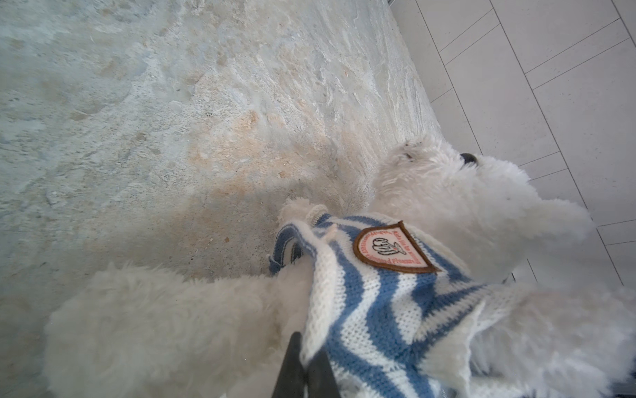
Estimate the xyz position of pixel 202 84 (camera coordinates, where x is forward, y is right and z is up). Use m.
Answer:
(0.213, -0.108, 0.099)

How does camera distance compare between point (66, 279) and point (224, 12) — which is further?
point (224, 12)

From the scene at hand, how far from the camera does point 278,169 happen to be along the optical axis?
0.239 metres

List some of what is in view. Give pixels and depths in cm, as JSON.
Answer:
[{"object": "striped shirt", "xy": [372, 313], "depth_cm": 9.7}]

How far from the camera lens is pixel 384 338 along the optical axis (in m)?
0.095

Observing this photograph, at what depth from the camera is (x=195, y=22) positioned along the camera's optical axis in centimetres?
23.1

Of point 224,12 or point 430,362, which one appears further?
point 224,12

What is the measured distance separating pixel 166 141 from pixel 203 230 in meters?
0.071

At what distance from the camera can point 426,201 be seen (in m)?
0.173

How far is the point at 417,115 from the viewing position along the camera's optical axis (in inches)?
21.41

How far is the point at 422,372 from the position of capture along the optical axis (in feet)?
0.306

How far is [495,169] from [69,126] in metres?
0.292

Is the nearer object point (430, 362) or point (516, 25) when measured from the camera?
point (430, 362)

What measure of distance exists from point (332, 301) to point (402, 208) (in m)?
0.106

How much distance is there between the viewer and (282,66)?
0.968 ft

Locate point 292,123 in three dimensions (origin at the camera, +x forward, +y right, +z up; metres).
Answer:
(0.273, -0.031, 0.081)

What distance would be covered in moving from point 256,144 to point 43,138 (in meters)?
0.144

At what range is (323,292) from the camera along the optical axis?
0.085 meters
